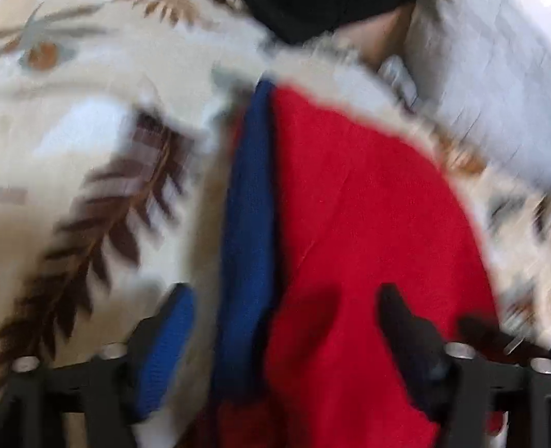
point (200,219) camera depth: 18 cm
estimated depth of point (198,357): 14 cm
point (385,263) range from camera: 16 cm
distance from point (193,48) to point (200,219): 19 cm
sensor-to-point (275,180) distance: 16 cm
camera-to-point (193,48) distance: 27 cm
